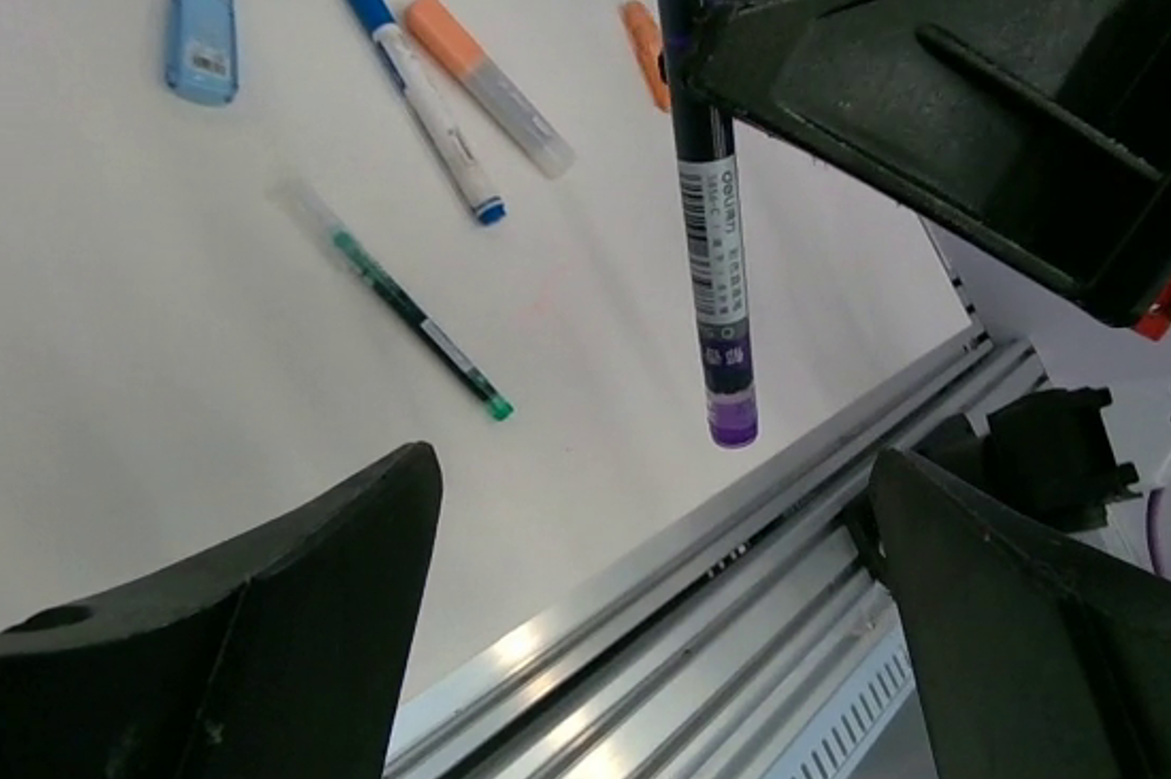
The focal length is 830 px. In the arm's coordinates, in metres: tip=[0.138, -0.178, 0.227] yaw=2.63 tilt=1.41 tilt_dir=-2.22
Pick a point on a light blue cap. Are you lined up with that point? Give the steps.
Light blue cap: at (199, 20)
Going straight down, the gripper lands at: (271, 632)
Gap right in the image ≈ -0.089 m
Gap up in the image ≈ 0.238 m
Image right, in the arm's axes = (cos(yaw), sin(yaw)) = (cos(2.63), sin(2.63)) = (-0.872, 0.490)
Image up, in the arm's axes = (-sin(yaw), cos(yaw)) = (-0.490, -0.872)
Move = gap right · image right + gap up · image up = -0.089 · (-0.872, 0.490) + 0.238 · (-0.490, -0.872) = (-0.039, -0.251) m
Goal = tip + move = (0.138, -0.178) + (-0.039, -0.251) = (0.099, -0.429) m
Length of the move = √((-0.039)² + (-0.251)²) = 0.254 m
Lined up (within 0.02 m)? 0.254 ≥ 0.02, so no
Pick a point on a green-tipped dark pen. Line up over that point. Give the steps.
Green-tipped dark pen: at (405, 309)
Going straight down, the gripper lands at: (271, 632)
Gap right in the image ≈ 0.025 m
Gap up in the image ≈ 0.144 m
Image right, in the arm's axes = (cos(yaw), sin(yaw)) = (cos(2.63), sin(2.63)) = (-0.872, 0.490)
Image up, in the arm's axes = (-sin(yaw), cos(yaw)) = (-0.490, -0.872)
Move = gap right · image right + gap up · image up = 0.025 · (-0.872, 0.490) + 0.144 · (-0.490, -0.872) = (-0.092, -0.113) m
Goal = tip + move = (0.138, -0.178) + (-0.092, -0.113) = (0.046, -0.291) m
Length of the move = √((-0.092)² + (-0.113)²) = 0.146 m
Lined up already (within 0.02 m)? 0.146 ≥ 0.02, so no
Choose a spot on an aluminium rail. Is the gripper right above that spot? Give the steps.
Aluminium rail: at (693, 609)
Going straight down, the gripper lands at: (271, 632)
Gap right in the image ≈ 0.208 m
Gap up in the image ≈ 0.036 m
Image right, in the arm's axes = (cos(yaw), sin(yaw)) = (cos(2.63), sin(2.63)) = (-0.872, 0.490)
Image up, in the arm's axes = (-sin(yaw), cos(yaw)) = (-0.490, -0.872)
Move = gap right · image right + gap up · image up = 0.208 · (-0.872, 0.490) + 0.036 · (-0.490, -0.872) = (-0.199, 0.071) m
Goal = tip + move = (0.138, -0.178) + (-0.199, 0.071) = (-0.061, -0.107) m
Length of the move = √((-0.199)² + 0.071²) = 0.211 m
Lined up (within 0.02 m)? 0.211 ≥ 0.02, so no
